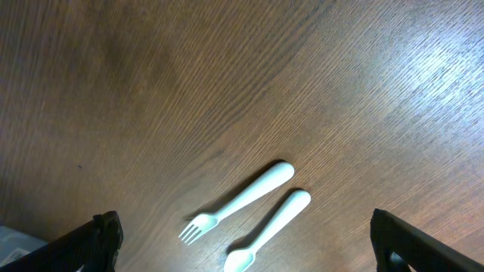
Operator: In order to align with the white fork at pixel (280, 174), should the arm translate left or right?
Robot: I'm going with right.
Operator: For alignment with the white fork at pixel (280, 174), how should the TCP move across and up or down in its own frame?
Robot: Move the gripper 3.9 cm right and 6.6 cm down.
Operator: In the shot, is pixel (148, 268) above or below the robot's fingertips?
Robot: Pixel (148, 268) appears below the robot's fingertips in the shot.
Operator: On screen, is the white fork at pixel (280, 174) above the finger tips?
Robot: Yes.
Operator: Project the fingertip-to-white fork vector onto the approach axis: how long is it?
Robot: Looks like 13.5 cm.
